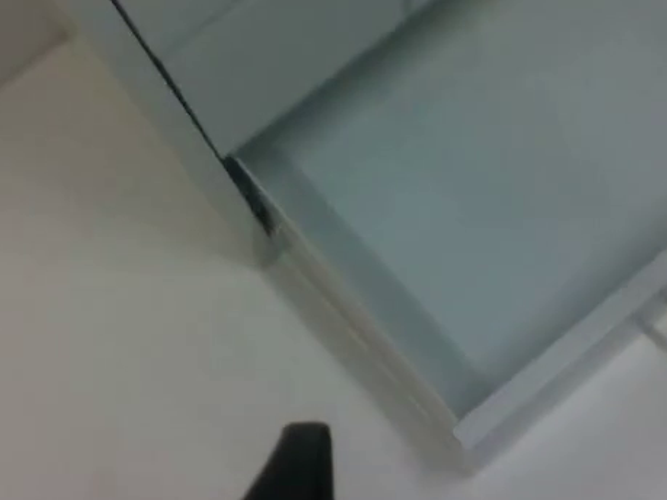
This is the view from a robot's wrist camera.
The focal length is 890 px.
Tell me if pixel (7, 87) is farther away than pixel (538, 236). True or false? True.
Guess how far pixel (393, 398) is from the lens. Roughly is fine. It's about 18 inches away.
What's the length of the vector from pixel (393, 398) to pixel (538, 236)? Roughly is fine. Somewhere around 5 inches.
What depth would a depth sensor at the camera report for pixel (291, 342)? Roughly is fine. Roughly 19 inches.
